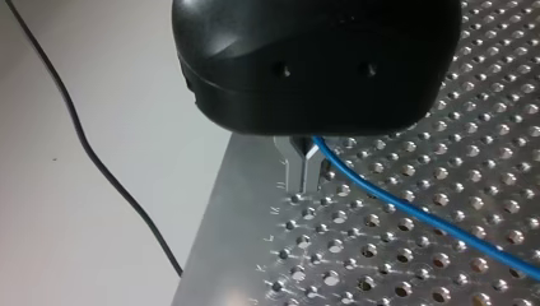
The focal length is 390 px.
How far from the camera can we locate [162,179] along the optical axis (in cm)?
29.9

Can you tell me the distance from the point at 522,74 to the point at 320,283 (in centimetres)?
21.8

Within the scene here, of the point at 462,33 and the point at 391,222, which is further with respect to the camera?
the point at 462,33

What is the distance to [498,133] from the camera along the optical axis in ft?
0.871

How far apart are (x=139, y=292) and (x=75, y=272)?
0.054 meters

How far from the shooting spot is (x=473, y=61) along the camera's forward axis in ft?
0.999

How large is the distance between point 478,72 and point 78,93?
0.359 metres

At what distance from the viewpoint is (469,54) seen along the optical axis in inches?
12.18

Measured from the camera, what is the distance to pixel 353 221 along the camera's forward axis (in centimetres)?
24.6

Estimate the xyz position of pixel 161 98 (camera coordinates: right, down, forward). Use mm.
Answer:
(-104, -61, 355)

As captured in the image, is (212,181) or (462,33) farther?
(462,33)

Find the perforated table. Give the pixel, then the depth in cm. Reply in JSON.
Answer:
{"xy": [383, 268], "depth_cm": 22.9}

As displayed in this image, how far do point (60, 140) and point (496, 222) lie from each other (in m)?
0.351

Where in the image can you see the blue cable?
[409, 208]

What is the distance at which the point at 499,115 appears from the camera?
0.273m

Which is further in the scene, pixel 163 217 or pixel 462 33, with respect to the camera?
pixel 462 33

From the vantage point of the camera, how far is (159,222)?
0.918 ft

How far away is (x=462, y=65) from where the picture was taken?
305 mm

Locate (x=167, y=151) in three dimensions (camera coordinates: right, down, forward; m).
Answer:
(-0.087, -0.011, 0.315)
